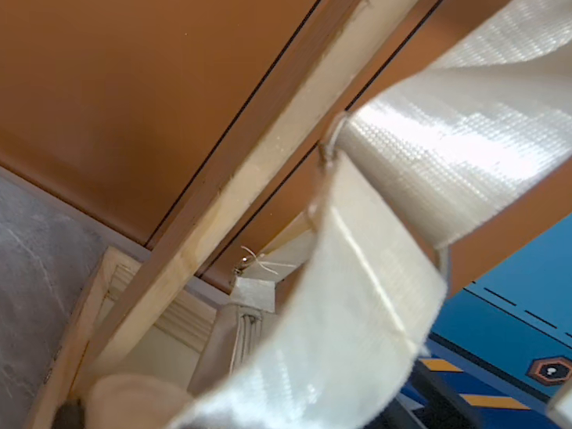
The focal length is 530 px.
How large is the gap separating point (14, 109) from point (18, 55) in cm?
6.4

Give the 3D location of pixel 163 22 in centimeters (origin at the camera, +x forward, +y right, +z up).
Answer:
(43.9, -10.1, 15.5)

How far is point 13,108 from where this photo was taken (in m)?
0.492

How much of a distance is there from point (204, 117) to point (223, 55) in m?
0.062

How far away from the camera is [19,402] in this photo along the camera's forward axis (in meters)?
0.398

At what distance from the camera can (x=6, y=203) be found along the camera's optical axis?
1.615ft

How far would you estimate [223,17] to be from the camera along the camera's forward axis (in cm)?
43.9

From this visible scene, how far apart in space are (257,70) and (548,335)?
0.390 meters

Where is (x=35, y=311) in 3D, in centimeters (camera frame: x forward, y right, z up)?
(44.9, -22.1, -8.7)

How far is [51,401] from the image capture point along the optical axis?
368 mm

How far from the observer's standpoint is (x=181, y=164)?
53.3cm

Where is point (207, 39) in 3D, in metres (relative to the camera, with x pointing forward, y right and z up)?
(0.450, -0.065, 0.141)

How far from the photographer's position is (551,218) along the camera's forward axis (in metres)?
0.568

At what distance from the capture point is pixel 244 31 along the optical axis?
0.446 m

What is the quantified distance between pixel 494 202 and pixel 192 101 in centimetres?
36.2

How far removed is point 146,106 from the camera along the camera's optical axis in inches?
19.32
